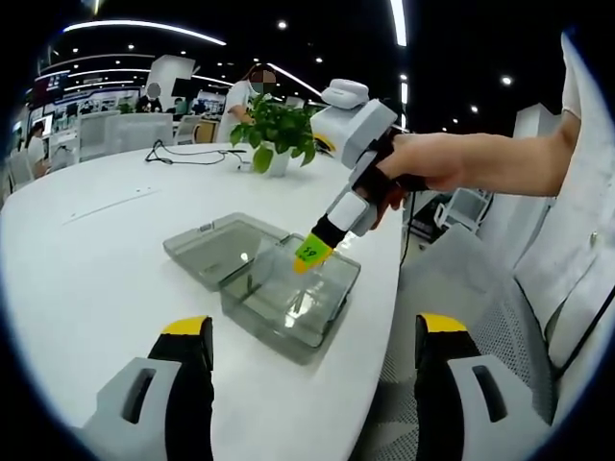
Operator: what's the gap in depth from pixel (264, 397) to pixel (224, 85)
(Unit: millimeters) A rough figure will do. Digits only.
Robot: 3849
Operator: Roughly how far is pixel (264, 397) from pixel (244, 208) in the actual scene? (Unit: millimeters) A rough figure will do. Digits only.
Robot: 388
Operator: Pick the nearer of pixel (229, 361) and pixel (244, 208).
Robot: pixel (229, 361)
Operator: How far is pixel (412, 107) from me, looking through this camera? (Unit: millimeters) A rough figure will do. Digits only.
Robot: 3968
